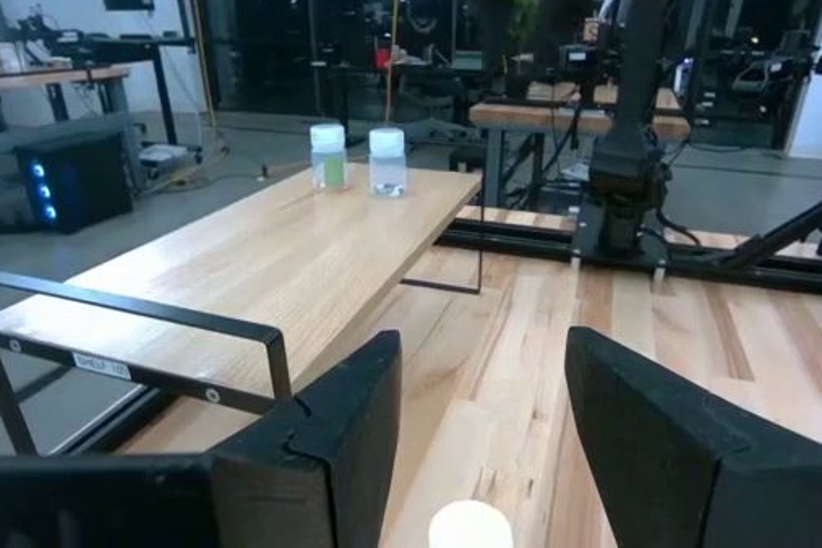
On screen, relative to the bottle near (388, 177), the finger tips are lower.
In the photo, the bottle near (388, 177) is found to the left of the gripper.
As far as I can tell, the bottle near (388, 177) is 50.1 centimetres from the camera.
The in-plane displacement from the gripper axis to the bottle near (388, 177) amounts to 5.6 centimetres to the left and 4.0 centimetres down.
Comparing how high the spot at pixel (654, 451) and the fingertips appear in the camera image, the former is lower.
